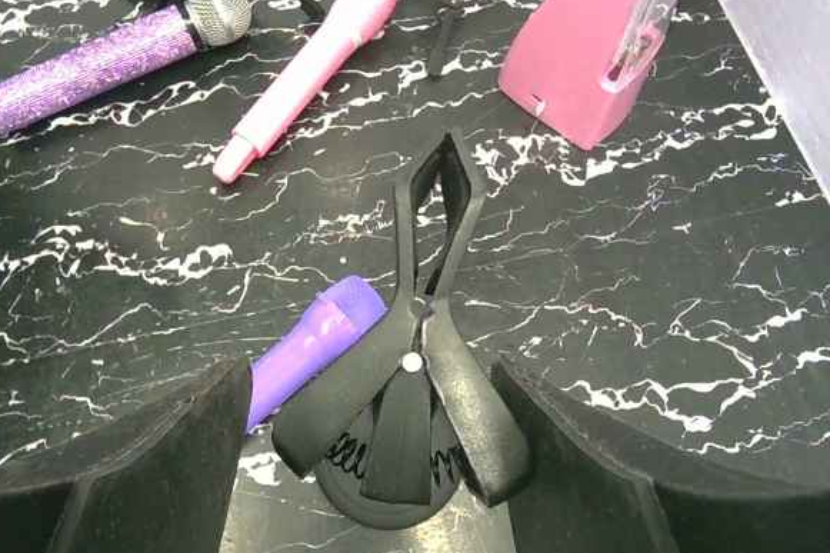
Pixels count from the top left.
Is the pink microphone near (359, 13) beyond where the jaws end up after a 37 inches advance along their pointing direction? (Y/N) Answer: N
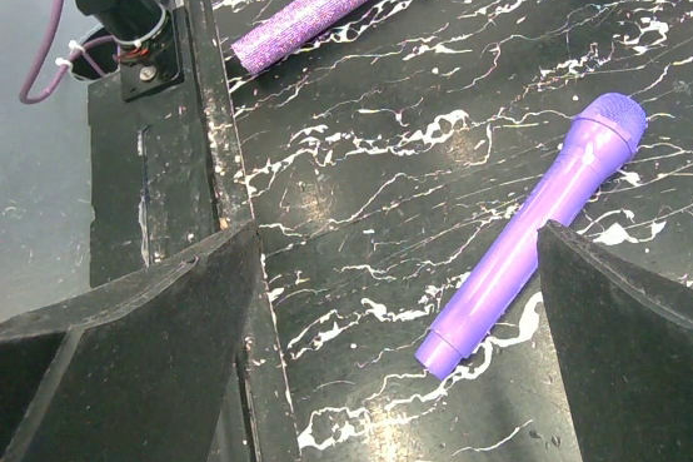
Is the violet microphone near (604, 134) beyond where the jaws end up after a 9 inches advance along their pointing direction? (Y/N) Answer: N
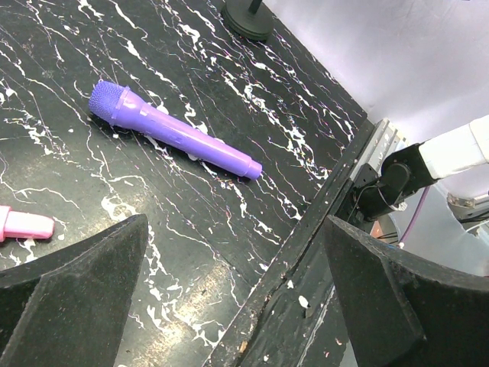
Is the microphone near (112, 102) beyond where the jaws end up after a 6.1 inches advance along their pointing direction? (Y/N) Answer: Y
